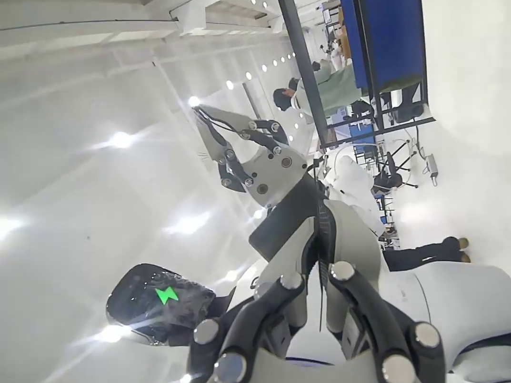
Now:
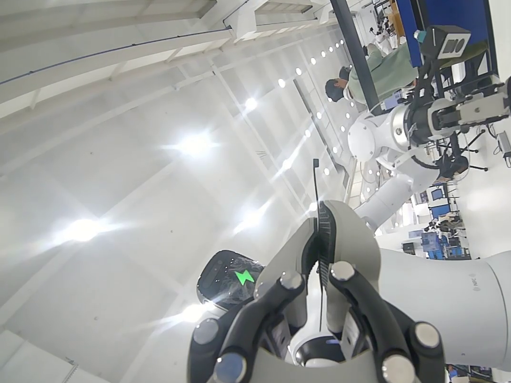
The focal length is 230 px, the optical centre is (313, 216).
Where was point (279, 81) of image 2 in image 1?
[227, 83]
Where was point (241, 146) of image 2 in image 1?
[181, 146]
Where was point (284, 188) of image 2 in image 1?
[227, 193]
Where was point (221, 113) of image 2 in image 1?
[159, 108]
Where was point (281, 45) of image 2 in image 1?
[232, 47]
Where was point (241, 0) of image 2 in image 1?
out of view
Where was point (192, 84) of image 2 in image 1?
[127, 72]
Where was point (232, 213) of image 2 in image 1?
[167, 218]
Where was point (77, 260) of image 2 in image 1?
out of view
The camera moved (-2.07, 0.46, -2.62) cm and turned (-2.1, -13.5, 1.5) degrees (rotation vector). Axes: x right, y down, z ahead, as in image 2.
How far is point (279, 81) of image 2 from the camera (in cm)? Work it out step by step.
In image 1: (227, 83)
Lens distortion: small
Without the rotation = (227, 83) rotated by (2.1, 13.5, -1.5) degrees = (280, 81)
Parallax in x = 280 - 279 = 1 px, too small to triangulate
Depth ≈ 501.4 cm
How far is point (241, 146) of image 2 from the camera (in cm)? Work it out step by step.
In image 1: (181, 146)
Lens distortion: too large to triangulate
Depth ≈ 400.1 cm
